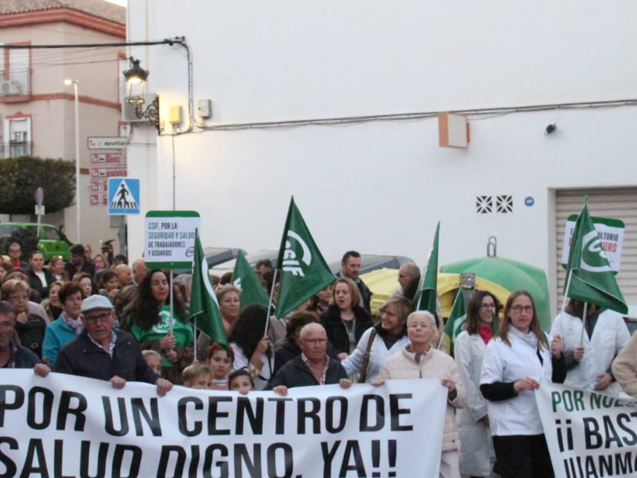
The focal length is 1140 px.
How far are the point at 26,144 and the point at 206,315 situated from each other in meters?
39.7

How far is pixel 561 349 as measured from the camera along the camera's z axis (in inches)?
318

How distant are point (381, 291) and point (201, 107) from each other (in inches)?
416

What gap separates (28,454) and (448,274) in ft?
23.8

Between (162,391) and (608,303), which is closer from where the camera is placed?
(162,391)

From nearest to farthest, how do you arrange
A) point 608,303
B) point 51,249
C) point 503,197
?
point 608,303
point 503,197
point 51,249

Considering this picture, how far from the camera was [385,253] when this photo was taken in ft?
71.3

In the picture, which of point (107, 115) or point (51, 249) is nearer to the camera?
point (51, 249)

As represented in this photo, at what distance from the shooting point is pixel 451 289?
492 inches

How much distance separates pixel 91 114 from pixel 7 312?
135 feet

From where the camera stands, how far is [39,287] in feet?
48.0

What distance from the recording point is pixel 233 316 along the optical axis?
9.63 meters

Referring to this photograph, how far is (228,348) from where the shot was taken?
8.31m

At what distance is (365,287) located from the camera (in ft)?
40.8

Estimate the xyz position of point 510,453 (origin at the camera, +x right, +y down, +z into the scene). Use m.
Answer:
(1.20, 1.34, 7.21)

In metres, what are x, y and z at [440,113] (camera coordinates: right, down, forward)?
(2.16, -2.22, 20.43)

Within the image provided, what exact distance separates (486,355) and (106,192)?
13.1 m

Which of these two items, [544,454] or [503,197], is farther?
[503,197]

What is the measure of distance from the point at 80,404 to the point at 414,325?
2153mm

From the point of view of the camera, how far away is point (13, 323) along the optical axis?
654 cm

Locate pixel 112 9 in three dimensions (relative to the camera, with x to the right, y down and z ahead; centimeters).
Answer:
(-909, -1015, 5023)

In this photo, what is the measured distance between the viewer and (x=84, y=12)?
1818 inches

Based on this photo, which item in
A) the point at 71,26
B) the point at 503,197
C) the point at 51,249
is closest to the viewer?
the point at 503,197
